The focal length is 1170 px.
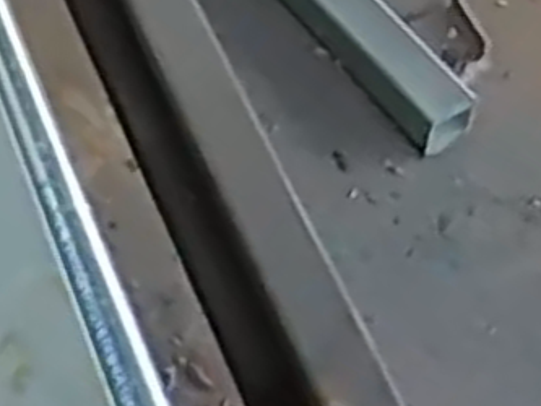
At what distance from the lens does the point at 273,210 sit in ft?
2.136

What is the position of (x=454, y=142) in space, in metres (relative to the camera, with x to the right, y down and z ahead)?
(0.131, -0.044, 0.842)

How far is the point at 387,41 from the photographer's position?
84.1 centimetres

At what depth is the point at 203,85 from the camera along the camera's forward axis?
2.329ft

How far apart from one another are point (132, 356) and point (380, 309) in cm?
24.5

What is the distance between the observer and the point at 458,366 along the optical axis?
29.79 inches

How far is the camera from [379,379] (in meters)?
0.596

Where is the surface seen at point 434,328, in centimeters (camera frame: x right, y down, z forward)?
(10.6, 8.1, 76.9)

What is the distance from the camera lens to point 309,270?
0.626 meters

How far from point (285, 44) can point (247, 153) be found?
0.232 meters

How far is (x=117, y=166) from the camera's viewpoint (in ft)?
2.698

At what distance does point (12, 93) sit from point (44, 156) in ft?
0.154

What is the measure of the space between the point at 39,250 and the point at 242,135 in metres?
0.149

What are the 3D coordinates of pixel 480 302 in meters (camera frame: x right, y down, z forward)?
(0.137, 0.065, 0.776)

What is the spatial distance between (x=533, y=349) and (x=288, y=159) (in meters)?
0.212

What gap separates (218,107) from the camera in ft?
2.287

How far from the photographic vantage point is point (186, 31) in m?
0.731
